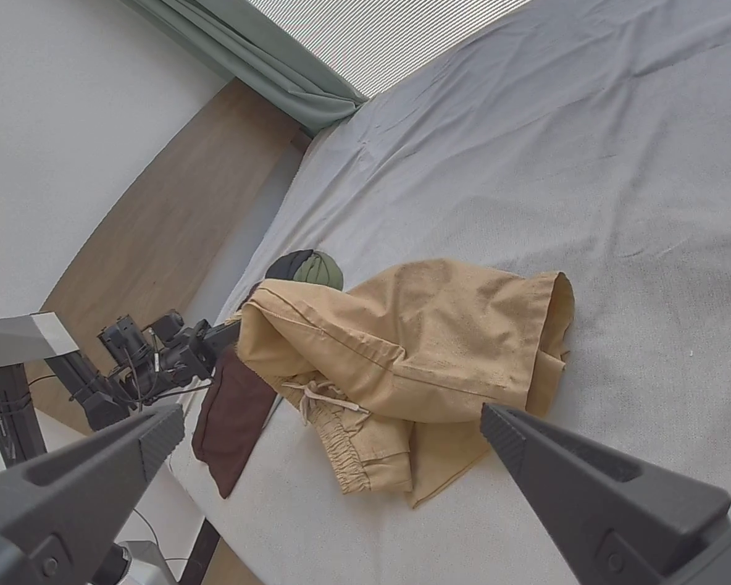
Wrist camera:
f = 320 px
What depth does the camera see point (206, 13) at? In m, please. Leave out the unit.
0.877

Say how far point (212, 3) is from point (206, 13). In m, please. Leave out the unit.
0.057

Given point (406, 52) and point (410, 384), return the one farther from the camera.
point (406, 52)

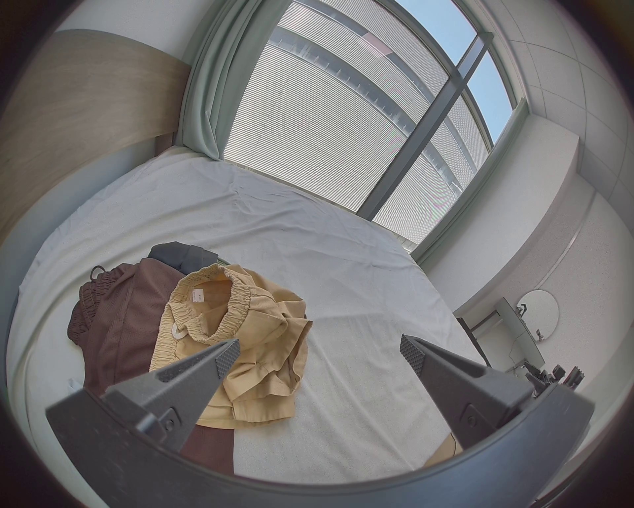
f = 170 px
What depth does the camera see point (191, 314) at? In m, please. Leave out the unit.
0.226

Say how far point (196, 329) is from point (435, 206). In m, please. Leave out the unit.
2.216

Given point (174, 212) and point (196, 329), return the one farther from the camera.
point (174, 212)

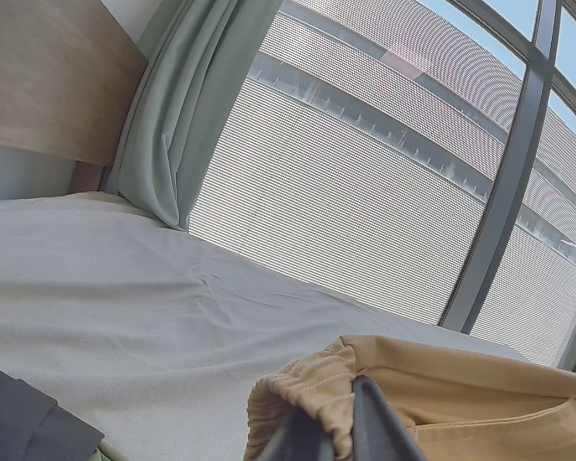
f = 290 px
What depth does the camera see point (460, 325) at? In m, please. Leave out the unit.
1.162

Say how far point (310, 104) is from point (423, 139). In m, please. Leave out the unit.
0.538

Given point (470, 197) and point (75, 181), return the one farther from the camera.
point (470, 197)

